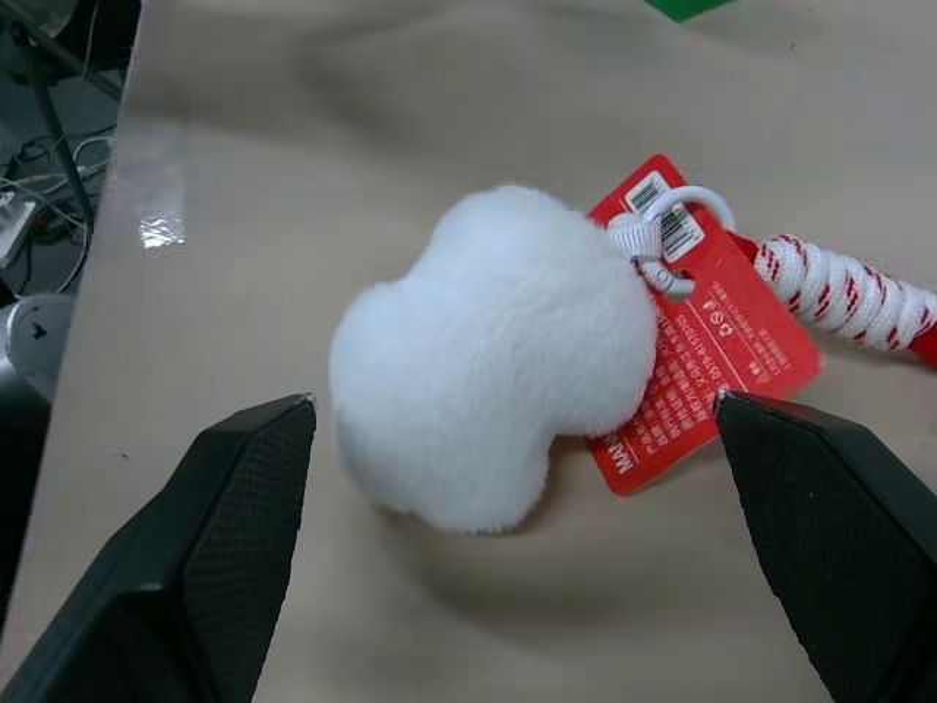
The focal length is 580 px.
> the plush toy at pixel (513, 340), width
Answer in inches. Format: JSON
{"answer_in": 1.7}
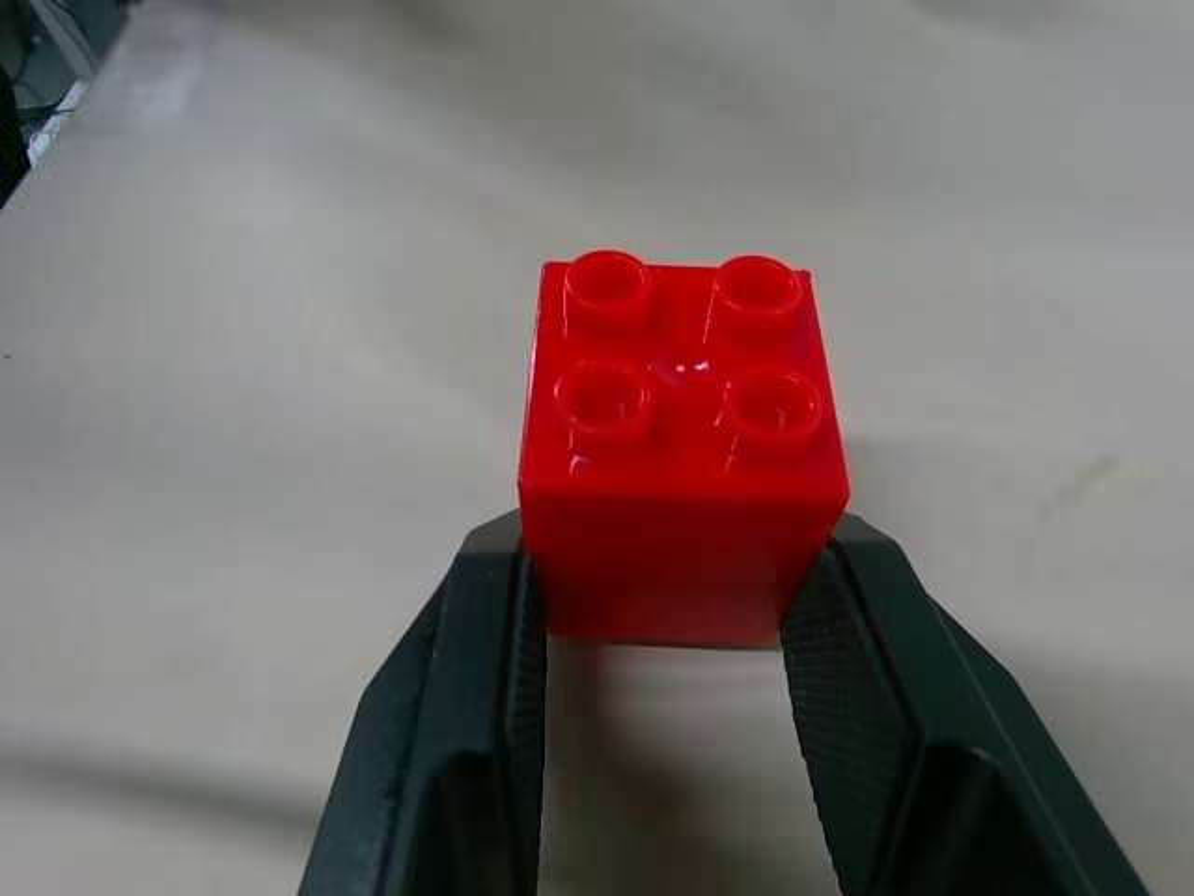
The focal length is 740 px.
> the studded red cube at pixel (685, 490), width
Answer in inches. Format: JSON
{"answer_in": 1.2}
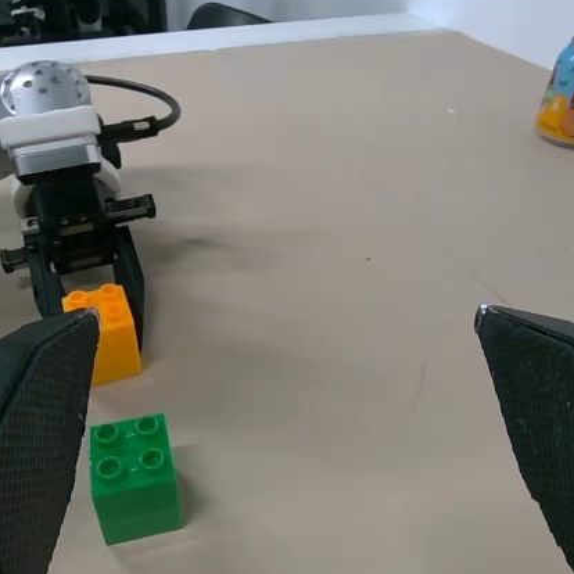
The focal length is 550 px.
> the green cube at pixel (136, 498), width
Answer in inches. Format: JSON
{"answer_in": 1.2}
